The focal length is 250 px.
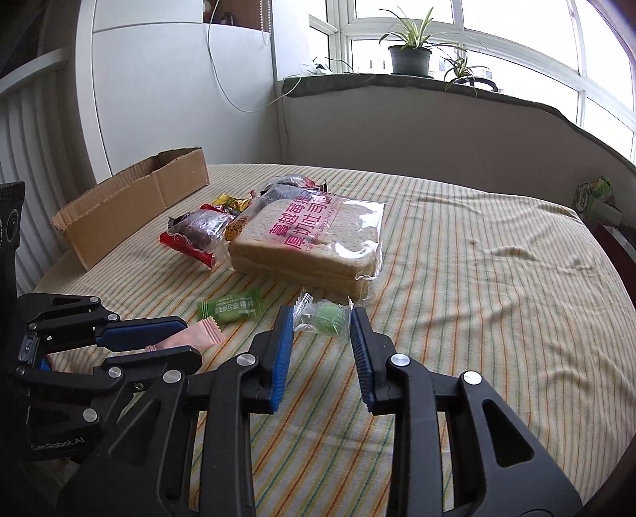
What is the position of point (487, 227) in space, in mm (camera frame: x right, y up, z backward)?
(186, 27, -224)

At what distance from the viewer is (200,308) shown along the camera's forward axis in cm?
15.3

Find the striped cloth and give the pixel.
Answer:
[497, 278]

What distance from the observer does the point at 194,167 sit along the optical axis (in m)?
0.324

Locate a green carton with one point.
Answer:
(594, 199)

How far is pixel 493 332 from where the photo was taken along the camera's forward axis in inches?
4.81

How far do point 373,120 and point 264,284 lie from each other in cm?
67.2

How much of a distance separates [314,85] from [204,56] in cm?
36.8

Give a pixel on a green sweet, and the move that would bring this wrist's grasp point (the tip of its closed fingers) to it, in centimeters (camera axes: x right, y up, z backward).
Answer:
(324,316), offset (0.2, 0.3, 0.7)

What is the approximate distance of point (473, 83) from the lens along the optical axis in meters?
0.754

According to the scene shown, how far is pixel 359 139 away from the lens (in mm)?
712

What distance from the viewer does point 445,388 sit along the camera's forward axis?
6.5 centimetres

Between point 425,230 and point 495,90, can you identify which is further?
point 495,90

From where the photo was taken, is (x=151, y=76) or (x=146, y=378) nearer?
(x=146, y=378)

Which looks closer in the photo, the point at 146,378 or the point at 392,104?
the point at 146,378

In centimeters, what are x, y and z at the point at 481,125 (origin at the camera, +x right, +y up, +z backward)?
(46.4, 36.1, -51.6)

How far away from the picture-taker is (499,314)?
0.132 meters

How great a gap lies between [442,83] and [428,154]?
9.08 inches

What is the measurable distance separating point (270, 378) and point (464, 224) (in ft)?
0.795

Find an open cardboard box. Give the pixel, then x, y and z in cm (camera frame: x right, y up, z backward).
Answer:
(131,203), at (-23.7, 6.1, -23.9)

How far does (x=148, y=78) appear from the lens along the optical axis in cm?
31.8
